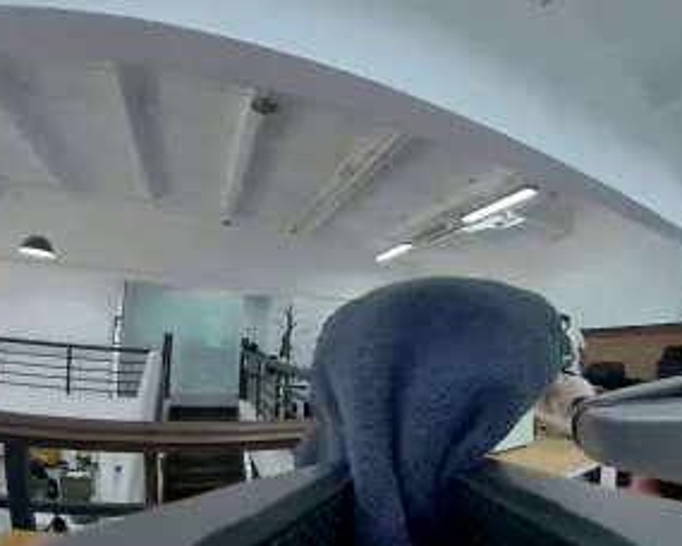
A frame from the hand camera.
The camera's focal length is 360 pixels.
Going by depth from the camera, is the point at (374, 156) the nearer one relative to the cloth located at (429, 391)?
No
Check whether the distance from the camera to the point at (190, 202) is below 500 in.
Yes
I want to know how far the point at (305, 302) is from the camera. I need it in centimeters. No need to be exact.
703 cm
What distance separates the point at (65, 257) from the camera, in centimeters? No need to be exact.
547 cm
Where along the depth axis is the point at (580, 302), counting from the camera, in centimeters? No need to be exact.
418 cm
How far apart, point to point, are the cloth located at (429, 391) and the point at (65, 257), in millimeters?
7101 mm
